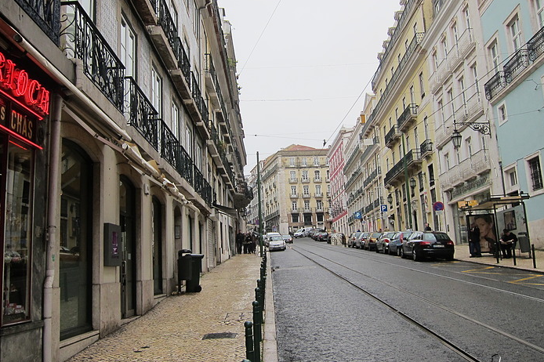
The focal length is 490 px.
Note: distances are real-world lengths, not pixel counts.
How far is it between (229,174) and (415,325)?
1176 inches

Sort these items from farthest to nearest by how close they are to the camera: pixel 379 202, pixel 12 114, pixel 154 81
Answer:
1. pixel 379 202
2. pixel 154 81
3. pixel 12 114

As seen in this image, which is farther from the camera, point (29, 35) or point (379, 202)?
point (379, 202)

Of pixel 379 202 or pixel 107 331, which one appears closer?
pixel 107 331

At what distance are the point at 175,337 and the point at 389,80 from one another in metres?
43.6

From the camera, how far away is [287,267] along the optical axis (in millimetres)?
22021

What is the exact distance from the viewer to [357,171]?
65787 millimetres

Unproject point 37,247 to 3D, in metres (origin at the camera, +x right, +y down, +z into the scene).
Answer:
(-2.76, 0.78, 5.76)

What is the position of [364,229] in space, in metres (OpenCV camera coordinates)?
(11.99, 6.27, 63.70)

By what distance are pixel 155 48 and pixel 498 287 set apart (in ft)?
35.1

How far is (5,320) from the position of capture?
16.8 ft

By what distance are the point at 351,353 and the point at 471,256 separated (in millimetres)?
18722

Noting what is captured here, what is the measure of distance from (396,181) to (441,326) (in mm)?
38638

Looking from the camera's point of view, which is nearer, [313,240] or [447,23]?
[447,23]

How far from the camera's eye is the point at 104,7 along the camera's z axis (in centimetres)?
916

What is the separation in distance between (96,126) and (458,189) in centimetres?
2794

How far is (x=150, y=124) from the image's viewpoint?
11.8 m

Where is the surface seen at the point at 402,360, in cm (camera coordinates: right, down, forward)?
(155, 213, 580)

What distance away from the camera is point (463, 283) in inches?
513

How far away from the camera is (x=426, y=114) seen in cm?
3692

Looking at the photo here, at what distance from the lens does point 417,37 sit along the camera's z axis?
37.1 metres

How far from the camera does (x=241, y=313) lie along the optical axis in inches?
375

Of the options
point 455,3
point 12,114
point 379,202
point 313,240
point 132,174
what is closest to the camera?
point 12,114
